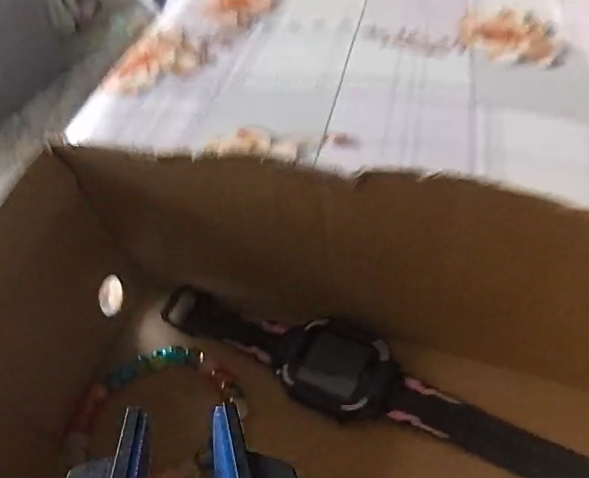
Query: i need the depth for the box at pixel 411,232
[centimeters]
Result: 18.0cm
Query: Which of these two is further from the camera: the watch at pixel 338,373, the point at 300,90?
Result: The point at 300,90
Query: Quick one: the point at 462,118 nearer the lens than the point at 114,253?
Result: No
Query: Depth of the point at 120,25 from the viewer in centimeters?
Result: 159.1cm
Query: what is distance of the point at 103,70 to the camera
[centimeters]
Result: 141.2cm
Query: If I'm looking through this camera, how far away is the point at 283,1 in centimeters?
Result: 49.1cm
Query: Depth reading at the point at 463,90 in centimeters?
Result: 35.4cm
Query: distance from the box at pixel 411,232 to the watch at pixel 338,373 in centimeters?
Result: 7.4cm
